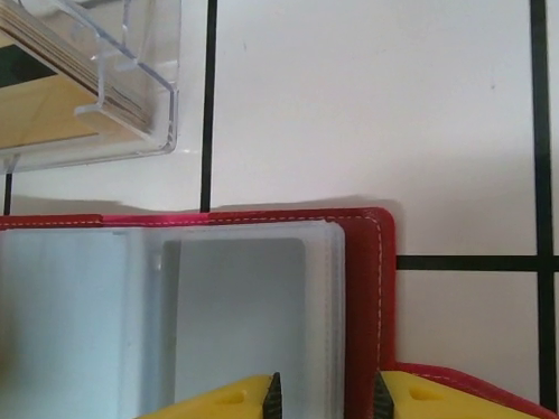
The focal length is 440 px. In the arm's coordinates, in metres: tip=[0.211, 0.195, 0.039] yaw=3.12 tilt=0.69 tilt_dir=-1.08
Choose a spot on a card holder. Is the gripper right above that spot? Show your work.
Card holder: at (122, 323)
Where the gripper would land: (365, 373)
Error right in the picture ~ -0.075 m
Error up in the picture ~ 0.013 m
Picture right, in the arm's axes = (cos(yaw), sin(yaw)) = (cos(3.12), sin(3.12)) = (-1.000, 0.022)
Picture up, in the arm's axes = (-sin(yaw), cos(yaw)) = (-0.022, -1.000)
Move = error right * picture right + error up * picture up = -0.075 * (-1.000, 0.022) + 0.013 * (-0.022, -1.000) = (0.075, -0.015) m
Target = tip + move = (0.211, 0.195) + (0.075, -0.015) = (0.286, 0.180) m
Length of the move = sqrt(0.075**2 + (-0.015)**2) = 0.076 m
Lined up (within 0.02 m)? 0.076 >= 0.02, so no
